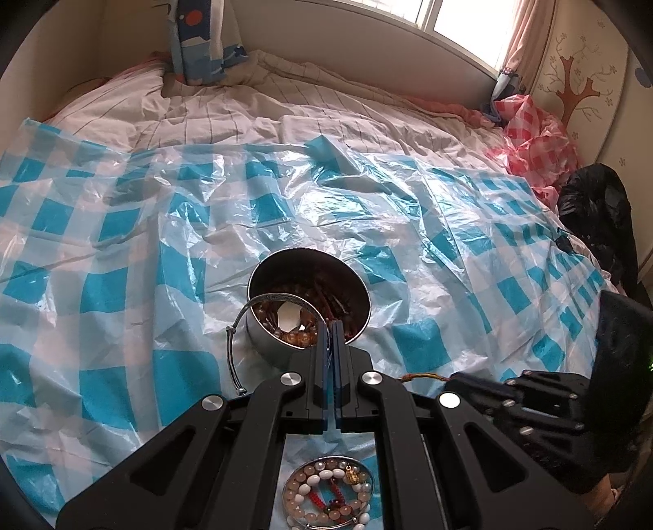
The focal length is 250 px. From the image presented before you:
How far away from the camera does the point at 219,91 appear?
1.925 ft

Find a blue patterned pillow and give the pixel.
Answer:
(200, 41)

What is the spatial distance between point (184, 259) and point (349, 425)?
8.51 inches

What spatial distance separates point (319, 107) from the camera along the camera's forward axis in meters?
0.641

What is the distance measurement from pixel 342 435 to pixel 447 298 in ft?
0.631

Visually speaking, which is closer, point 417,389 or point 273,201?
point 417,389

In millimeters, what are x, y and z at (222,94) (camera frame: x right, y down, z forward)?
(-305, -511, 577)

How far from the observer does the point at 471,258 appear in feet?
1.072

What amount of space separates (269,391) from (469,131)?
1253 millimetres

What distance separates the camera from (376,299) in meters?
0.254

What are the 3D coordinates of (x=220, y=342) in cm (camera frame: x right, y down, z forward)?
(-8.4, 6.3, 18.6)

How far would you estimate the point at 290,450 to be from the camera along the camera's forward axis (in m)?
0.146

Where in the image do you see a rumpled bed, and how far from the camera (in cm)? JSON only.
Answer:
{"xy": [245, 102], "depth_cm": 58.5}

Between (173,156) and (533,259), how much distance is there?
0.688m

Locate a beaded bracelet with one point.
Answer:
(329, 495)

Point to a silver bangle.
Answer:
(237, 338)

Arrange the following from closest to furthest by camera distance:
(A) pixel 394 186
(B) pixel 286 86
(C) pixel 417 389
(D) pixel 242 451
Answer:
(D) pixel 242 451, (C) pixel 417 389, (A) pixel 394 186, (B) pixel 286 86

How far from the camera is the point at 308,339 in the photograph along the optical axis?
7.53 inches

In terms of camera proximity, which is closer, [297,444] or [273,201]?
[297,444]

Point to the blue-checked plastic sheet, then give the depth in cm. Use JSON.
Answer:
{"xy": [123, 228], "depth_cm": 23.4}

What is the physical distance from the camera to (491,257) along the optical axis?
0.331 m

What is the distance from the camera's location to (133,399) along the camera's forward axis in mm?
131

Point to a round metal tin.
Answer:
[309,300]
